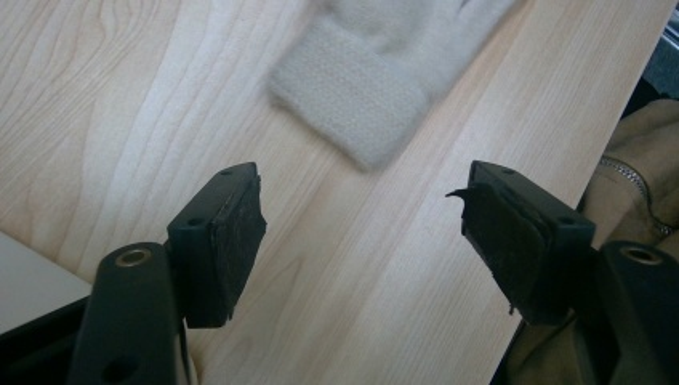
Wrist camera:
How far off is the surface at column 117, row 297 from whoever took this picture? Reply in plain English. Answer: The depth is 6.0 centimeters.
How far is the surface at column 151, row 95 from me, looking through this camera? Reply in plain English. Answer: Maybe 18.1 centimeters.
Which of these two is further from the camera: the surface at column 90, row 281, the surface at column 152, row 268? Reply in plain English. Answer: The farther one is the surface at column 90, row 281.
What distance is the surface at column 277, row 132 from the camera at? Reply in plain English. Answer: Roughly 18.6 centimeters from the viewpoint.
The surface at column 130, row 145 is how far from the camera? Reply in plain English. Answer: Approximately 17.7 centimeters.
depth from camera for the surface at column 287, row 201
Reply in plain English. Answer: Around 18.4 centimeters.
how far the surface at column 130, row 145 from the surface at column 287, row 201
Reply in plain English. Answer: roughly 8.5 centimeters
